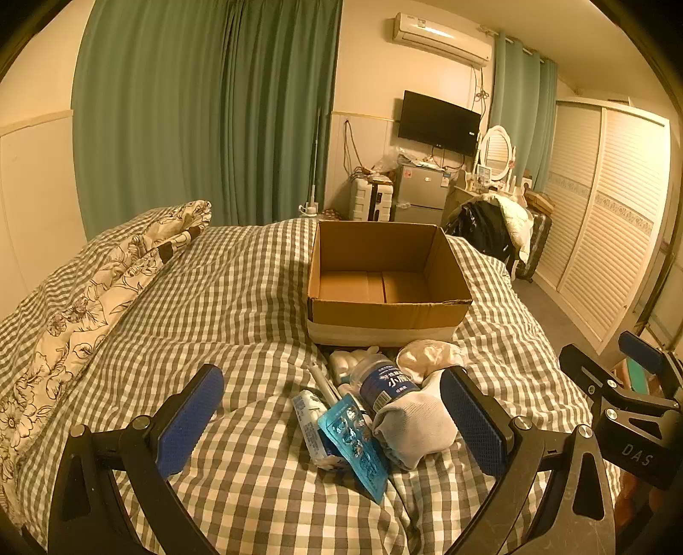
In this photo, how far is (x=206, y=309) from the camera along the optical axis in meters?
0.423

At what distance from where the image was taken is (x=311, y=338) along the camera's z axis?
356 mm

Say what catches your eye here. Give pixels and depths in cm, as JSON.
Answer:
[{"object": "cardboard box", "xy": [386, 318], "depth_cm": 31.6}, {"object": "round blue-labelled bottle", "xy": [384, 384], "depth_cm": 27.8}, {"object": "teal blister pack", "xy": [354, 444], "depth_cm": 19.1}, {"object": "floral pillow", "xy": [107, 273], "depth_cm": 37.5}, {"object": "gingham duvet", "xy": [239, 299], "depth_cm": 42.1}, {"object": "limp white sock", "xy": [416, 427], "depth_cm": 19.4}]

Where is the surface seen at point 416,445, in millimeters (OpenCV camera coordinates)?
(74, 134, 192)

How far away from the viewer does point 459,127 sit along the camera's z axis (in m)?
1.702

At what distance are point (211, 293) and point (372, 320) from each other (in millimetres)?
297

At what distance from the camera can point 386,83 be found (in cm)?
159.8

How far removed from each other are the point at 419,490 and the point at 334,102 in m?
2.312

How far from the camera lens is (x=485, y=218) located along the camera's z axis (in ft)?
3.678

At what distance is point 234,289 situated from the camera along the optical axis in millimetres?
446

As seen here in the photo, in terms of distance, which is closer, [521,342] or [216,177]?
[521,342]

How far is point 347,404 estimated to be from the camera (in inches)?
8.68

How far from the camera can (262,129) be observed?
1.837 meters

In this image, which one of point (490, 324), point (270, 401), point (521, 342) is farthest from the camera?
point (490, 324)

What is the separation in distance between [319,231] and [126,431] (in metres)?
0.415

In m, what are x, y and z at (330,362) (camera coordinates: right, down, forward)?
(-0.002, 0.096, 0.350)

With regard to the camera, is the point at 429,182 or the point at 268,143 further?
the point at 268,143

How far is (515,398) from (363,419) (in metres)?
0.197
